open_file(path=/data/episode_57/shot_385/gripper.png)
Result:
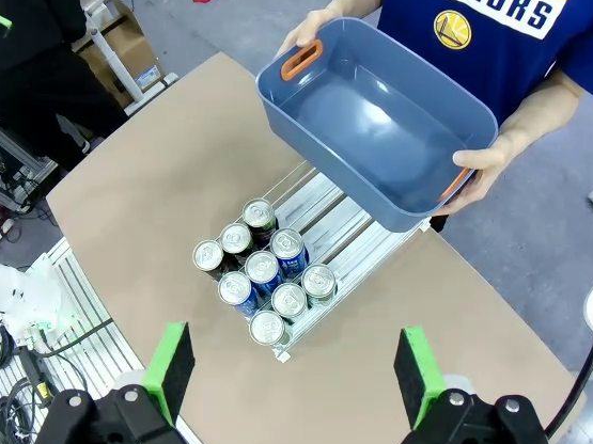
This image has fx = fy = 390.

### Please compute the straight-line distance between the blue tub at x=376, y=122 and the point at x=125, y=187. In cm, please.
Around 58 centimetres, point to point.

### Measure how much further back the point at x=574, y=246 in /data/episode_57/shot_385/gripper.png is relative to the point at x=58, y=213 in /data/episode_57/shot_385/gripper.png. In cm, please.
Just about 66 centimetres.

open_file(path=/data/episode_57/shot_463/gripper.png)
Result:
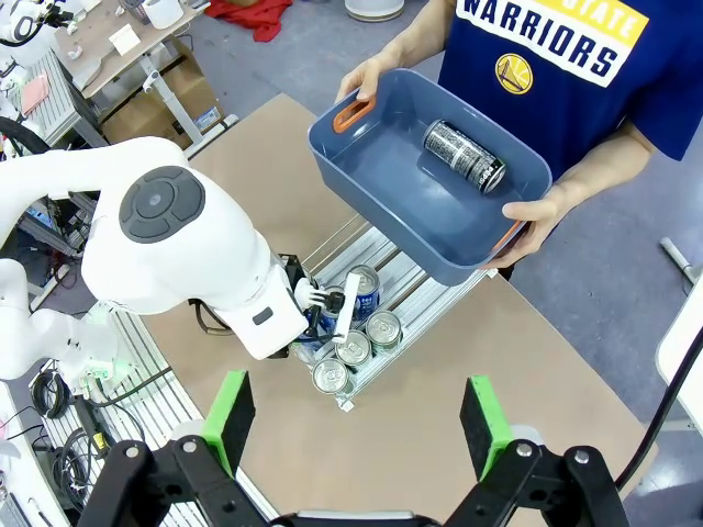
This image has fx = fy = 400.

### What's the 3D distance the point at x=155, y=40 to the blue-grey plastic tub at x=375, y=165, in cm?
About 132 centimetres apart.

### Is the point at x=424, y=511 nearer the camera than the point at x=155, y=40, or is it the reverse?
The point at x=424, y=511 is nearer.

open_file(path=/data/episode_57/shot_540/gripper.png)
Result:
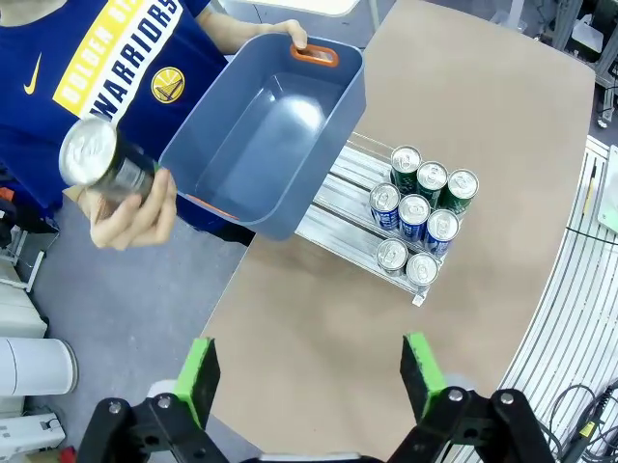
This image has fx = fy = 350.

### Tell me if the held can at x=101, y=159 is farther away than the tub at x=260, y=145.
nope

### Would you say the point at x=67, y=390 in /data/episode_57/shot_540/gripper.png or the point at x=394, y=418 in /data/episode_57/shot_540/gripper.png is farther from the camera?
the point at x=67, y=390 in /data/episode_57/shot_540/gripper.png

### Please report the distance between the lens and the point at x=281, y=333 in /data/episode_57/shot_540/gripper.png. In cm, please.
Estimated at 70 centimetres.

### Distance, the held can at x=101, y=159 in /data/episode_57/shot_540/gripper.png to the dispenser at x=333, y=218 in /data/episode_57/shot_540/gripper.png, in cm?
Around 52 centimetres, point to point.

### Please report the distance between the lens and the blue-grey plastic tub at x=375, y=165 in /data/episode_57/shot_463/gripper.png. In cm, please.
It's 58 centimetres away.

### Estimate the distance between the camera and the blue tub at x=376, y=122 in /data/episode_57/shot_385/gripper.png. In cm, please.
I'd estimate 55 centimetres.

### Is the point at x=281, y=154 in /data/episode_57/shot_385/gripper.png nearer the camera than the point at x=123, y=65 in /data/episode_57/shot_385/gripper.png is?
yep

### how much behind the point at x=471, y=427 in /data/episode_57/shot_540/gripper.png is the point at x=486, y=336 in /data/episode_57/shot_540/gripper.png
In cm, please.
Roughly 50 centimetres farther from the camera.

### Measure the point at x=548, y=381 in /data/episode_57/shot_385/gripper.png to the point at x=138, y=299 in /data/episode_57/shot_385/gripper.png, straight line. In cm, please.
About 84 centimetres apart.

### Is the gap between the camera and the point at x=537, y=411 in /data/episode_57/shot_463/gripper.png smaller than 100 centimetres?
yep

